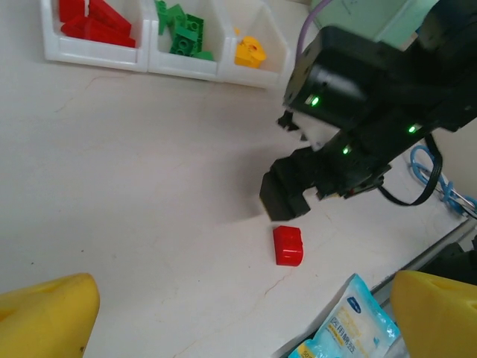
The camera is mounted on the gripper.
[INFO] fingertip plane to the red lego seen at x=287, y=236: 23.8 centimetres.
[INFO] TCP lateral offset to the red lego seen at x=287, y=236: Right: 5.9 centimetres.
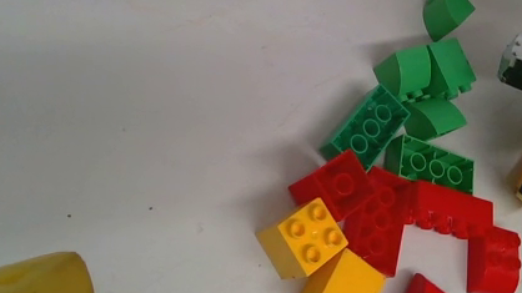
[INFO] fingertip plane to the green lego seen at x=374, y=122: 22.1 centimetres.
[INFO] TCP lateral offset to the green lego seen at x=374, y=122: Right: 2.9 centimetres.
